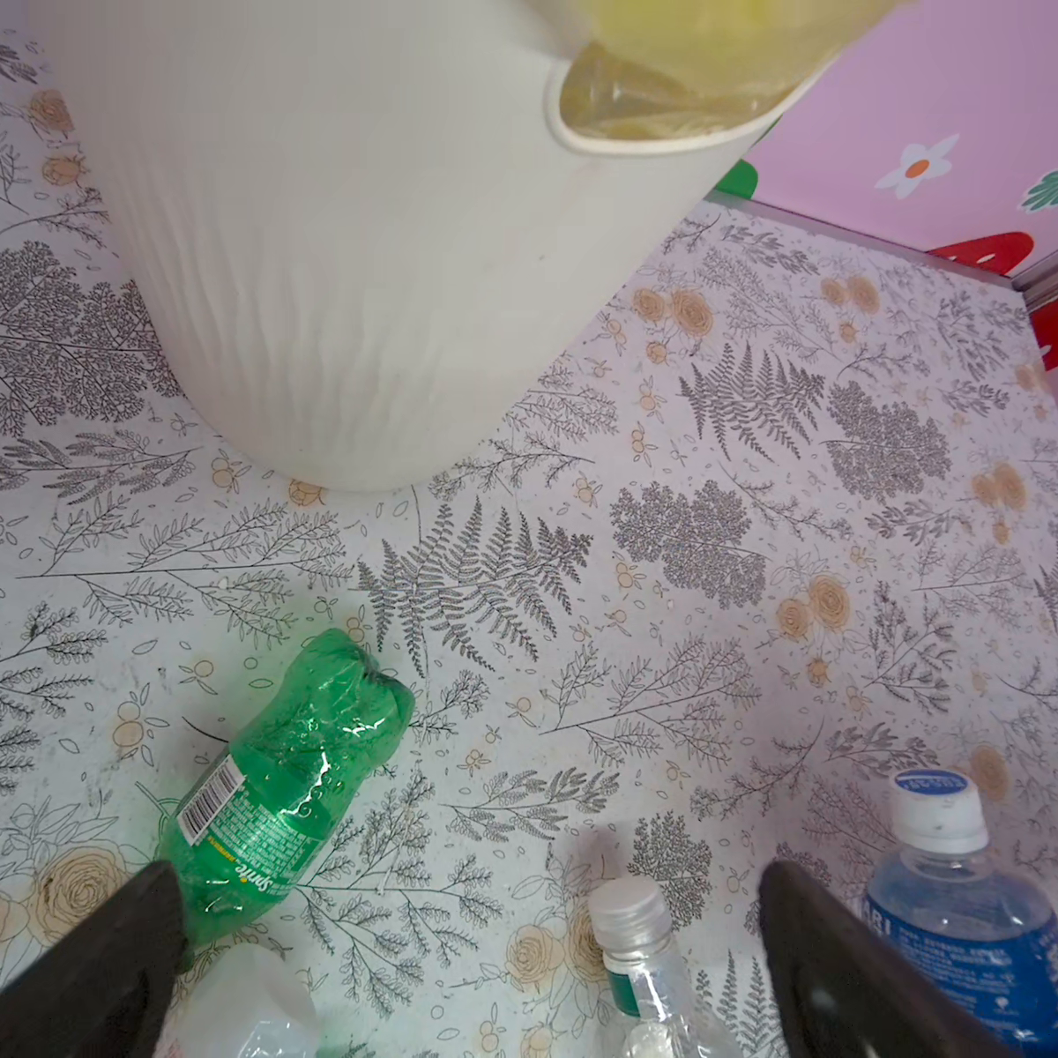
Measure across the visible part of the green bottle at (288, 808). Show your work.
Physical size ≈ 5.4 cm
Edges: (226, 757), (325, 839)
Size in pixels = √((325 − 226)² + (839 − 757)²) = 129 px
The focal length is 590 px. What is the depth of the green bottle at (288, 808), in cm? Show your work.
Depth = focal length × physical size ÷ size in pixels = 590 × 5.4 ÷ 129 = 24.7 cm
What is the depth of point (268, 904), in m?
0.249
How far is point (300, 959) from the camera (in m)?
0.287
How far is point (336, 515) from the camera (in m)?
0.346
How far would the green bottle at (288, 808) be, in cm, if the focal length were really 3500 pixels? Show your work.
Depth = focal length × physical size ÷ size in pixels = 3500 × 5.4 ÷ 129 = 146.5 cm
